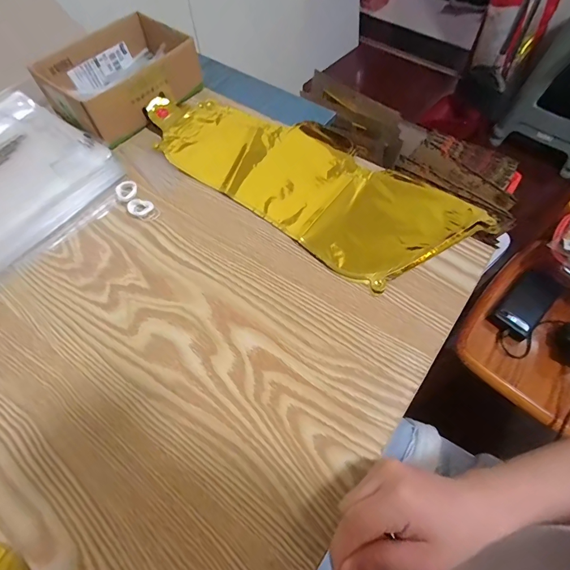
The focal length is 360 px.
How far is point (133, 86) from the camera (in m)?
0.482
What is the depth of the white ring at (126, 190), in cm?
44.8
